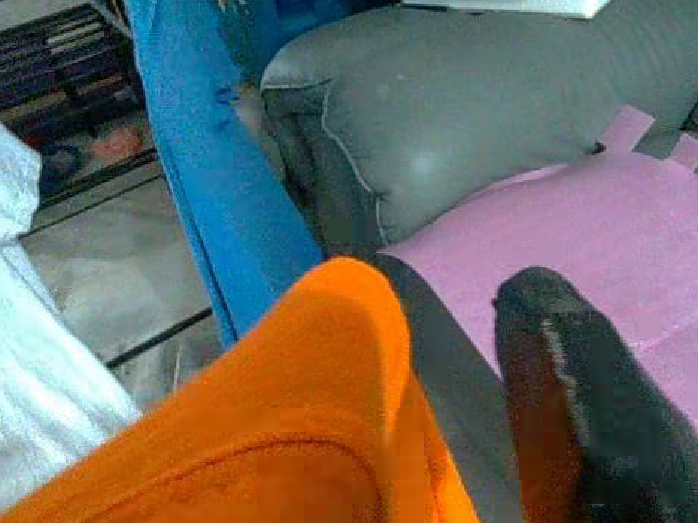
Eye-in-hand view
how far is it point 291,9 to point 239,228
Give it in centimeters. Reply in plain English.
The estimated distance from point 239,228 to point 291,9 is 41.0 cm.
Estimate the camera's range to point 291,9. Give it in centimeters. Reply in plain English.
Looking through the camera, point 291,9 is about 93.9 cm away.
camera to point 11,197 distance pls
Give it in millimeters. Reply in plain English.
In camera coordinates, point 11,197 has a depth of 784 mm.
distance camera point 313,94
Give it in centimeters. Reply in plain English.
Seen from the camera, point 313,94 lies at a depth of 80.1 cm.
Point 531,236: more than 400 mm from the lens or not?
Yes
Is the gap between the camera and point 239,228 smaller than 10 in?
No
